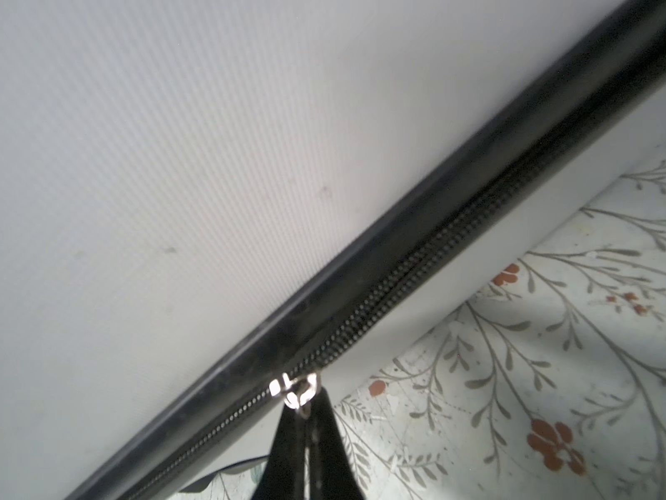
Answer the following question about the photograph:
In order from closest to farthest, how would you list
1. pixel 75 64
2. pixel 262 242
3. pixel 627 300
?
pixel 75 64 < pixel 262 242 < pixel 627 300

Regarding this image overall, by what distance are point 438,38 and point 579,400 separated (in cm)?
15.7

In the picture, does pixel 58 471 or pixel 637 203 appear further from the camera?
pixel 637 203

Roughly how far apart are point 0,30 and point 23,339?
0.047 m

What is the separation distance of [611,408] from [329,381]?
0.385 feet

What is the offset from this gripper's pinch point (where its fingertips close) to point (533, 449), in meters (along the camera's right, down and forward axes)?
(0.097, 0.034, 0.038)

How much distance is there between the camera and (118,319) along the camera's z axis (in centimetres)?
5.3

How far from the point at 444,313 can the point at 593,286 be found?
68 mm

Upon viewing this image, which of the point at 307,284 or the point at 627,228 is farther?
the point at 627,228

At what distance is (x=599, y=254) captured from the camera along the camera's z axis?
0.150 m

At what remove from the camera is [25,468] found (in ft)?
0.216

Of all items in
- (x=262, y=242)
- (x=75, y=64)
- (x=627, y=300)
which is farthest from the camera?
(x=627, y=300)

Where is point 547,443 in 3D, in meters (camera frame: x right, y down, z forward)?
(0.092, 0.079, 0.132)

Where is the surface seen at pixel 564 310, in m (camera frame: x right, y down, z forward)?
(0.112, 0.027, 0.148)

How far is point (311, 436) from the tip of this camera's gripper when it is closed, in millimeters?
25

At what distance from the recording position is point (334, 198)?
0.175 ft

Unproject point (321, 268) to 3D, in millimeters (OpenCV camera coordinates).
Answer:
(-3, 4, 65)

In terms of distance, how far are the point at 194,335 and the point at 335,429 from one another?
0.142ft

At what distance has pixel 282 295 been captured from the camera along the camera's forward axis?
0.065 m

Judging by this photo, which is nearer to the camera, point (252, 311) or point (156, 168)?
point (156, 168)

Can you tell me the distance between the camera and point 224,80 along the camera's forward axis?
40mm

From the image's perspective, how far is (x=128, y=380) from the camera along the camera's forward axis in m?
0.060

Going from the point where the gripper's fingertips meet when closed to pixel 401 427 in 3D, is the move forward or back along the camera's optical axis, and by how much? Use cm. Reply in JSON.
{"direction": "forward", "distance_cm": 6.3}

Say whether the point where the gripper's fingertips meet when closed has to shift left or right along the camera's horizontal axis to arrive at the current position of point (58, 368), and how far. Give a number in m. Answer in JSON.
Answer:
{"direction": "left", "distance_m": 0.046}

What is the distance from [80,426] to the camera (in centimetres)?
6.4

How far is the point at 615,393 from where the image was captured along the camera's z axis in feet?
0.426

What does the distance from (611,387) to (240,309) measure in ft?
0.525
